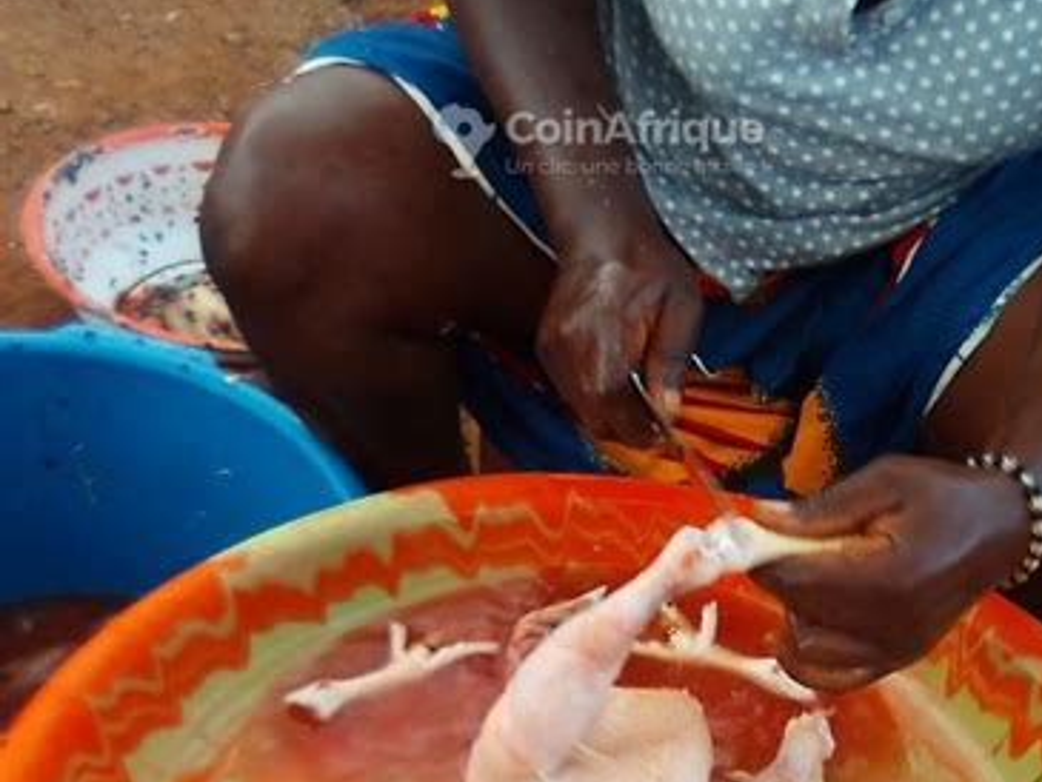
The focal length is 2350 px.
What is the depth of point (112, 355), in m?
1.309
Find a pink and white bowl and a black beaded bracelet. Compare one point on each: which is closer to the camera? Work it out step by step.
Pink and white bowl: at (132, 235), depth ≈ 172.6 cm
Black beaded bracelet: at (1032, 503), depth ≈ 105.4 cm
Depths: 105.4 < 172.6
Closer to the camera: black beaded bracelet
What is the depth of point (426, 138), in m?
1.261
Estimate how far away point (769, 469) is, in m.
1.358
